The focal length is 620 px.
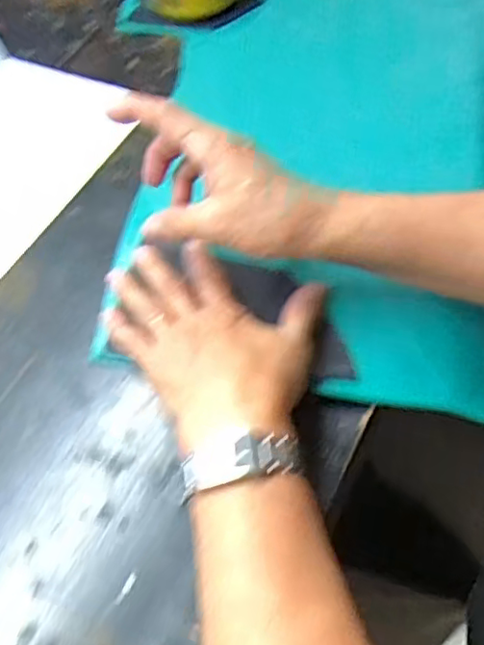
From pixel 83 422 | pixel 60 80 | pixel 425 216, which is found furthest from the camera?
pixel 60 80

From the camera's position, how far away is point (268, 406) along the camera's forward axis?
0.307m

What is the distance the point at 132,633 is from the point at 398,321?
0.244 m

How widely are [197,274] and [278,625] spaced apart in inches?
9.30

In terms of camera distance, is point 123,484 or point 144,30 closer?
point 123,484

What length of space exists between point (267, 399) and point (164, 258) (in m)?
0.162

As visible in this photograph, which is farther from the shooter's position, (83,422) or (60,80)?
(60,80)

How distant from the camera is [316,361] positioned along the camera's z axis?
384 mm

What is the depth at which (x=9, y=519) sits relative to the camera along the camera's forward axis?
0.353 m

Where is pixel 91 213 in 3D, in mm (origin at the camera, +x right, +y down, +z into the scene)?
(-118, -87, 489)

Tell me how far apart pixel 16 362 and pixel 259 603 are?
0.244 m

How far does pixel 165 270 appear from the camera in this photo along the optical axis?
1.399 ft

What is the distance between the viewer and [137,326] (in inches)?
15.88

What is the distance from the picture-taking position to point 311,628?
0.244 metres

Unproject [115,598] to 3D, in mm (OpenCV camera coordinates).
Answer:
(-65, 142, 326)

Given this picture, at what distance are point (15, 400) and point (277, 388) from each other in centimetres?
18.0

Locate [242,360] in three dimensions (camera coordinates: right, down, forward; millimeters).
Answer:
(0, 20, 335)

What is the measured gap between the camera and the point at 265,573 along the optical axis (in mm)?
253

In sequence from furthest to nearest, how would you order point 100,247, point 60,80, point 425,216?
point 60,80 → point 100,247 → point 425,216

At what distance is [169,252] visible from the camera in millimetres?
433

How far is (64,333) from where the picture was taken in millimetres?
424

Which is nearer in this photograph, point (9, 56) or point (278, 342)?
point (278, 342)

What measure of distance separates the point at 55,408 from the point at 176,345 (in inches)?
3.49
